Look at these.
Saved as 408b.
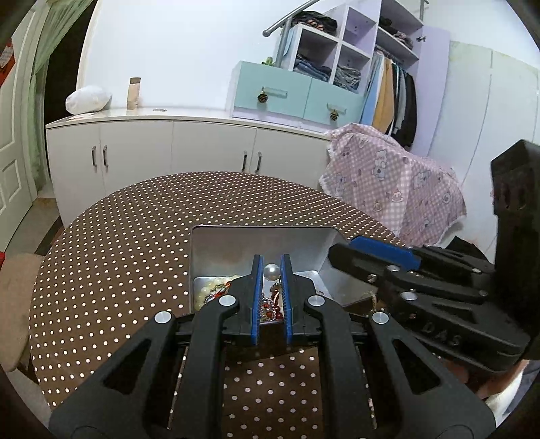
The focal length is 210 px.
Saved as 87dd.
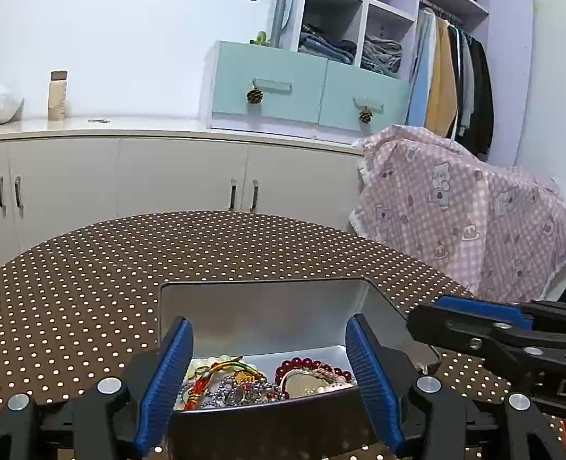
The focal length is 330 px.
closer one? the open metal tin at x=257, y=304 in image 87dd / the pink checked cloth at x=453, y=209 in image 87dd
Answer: The open metal tin
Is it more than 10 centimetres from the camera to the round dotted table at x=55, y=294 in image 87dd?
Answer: Yes
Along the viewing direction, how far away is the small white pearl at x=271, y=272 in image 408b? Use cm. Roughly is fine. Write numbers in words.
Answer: Thirteen centimetres
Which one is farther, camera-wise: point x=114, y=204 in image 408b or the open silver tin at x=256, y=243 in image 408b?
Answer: Point x=114, y=204 in image 408b
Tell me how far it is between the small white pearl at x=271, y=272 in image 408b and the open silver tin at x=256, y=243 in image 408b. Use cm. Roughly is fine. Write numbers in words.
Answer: Six centimetres
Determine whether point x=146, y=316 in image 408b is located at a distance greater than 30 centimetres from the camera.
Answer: No
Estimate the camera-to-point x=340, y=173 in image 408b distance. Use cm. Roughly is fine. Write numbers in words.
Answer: One hundred five centimetres
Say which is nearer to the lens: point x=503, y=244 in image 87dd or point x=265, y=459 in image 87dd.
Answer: Point x=265, y=459 in image 87dd
